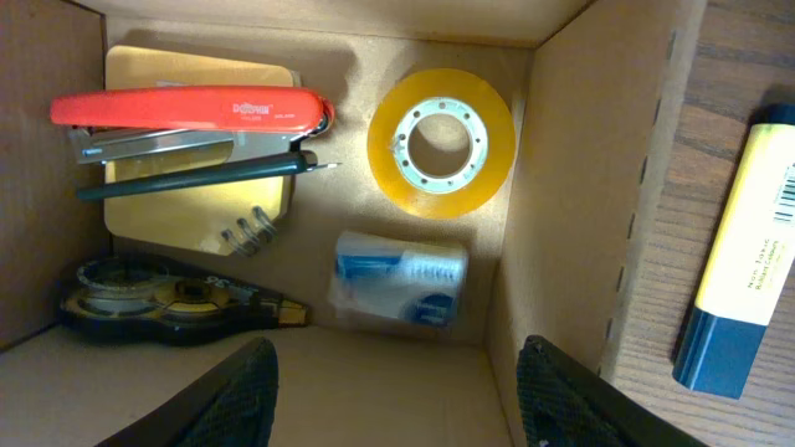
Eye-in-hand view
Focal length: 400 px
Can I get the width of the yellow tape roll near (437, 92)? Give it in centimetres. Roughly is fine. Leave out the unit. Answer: 6
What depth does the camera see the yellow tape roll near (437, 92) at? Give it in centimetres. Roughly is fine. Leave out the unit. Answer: 15
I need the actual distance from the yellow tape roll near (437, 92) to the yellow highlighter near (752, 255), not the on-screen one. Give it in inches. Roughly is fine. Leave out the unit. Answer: 5
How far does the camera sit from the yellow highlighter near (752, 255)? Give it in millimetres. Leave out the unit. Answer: 153
